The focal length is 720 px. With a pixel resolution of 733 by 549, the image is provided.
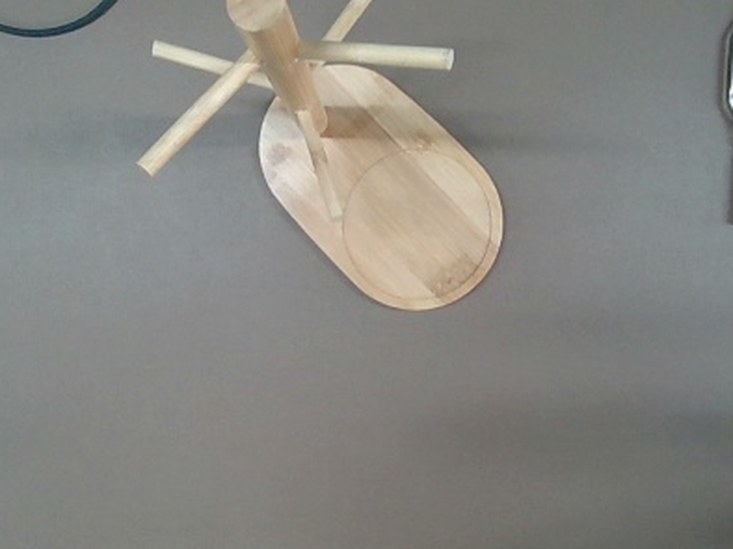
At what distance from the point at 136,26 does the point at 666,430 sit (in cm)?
54.6

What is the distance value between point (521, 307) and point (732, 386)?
18.9 cm

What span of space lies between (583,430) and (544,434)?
33 mm

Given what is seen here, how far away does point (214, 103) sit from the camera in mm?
346

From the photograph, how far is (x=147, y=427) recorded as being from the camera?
0.599 meters

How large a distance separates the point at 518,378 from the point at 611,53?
0.886ft

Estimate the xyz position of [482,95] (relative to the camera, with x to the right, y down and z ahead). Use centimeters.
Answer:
(9.2, -14.1, 59.3)

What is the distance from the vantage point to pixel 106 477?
600mm

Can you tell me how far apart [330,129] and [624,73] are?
238 millimetres

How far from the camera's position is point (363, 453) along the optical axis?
1.967 ft

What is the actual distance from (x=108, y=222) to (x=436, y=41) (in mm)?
302

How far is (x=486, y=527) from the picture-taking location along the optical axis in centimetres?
60.1

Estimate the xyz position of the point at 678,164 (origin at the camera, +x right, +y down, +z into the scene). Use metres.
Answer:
(0.251, -0.087, 0.594)

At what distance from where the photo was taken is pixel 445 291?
586mm

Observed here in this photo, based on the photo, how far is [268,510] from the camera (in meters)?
0.601

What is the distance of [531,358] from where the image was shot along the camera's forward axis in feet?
1.961

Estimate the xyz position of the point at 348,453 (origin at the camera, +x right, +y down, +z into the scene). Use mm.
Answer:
(-15, 151, 600)

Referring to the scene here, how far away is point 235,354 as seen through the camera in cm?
59.8
